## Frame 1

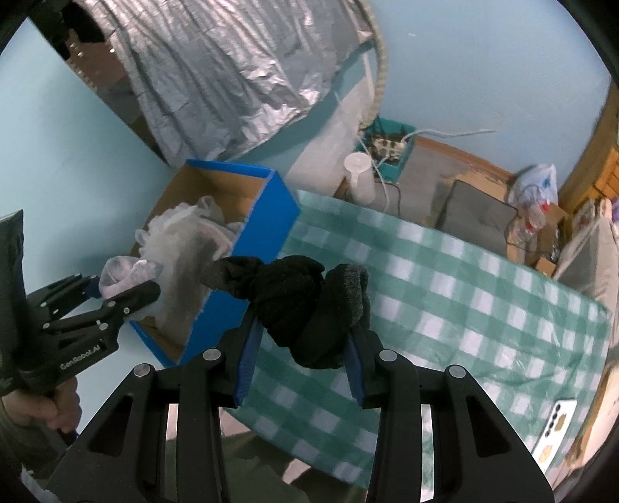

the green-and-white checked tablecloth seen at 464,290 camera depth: 0.267 m
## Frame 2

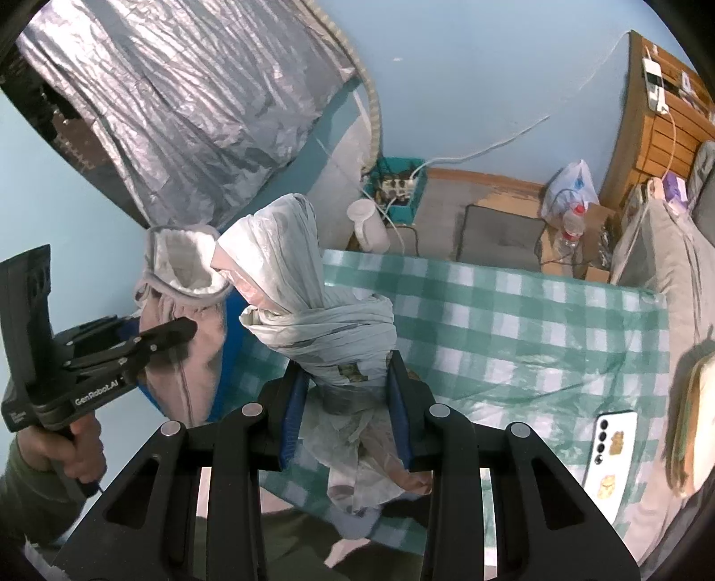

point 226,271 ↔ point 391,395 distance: 0.077 m
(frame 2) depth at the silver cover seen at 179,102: 0.432 m
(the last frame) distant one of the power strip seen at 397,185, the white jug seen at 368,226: The power strip
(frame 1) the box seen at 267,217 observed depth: 0.322 m
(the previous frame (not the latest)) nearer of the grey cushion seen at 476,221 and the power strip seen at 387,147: The grey cushion
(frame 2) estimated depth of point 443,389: 0.298 m
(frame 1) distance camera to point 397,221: 0.338 m
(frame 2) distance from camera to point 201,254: 0.181 m
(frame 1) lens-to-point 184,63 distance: 0.322 m
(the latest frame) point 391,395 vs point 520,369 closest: Point 391,395
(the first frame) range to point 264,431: 0.273 m
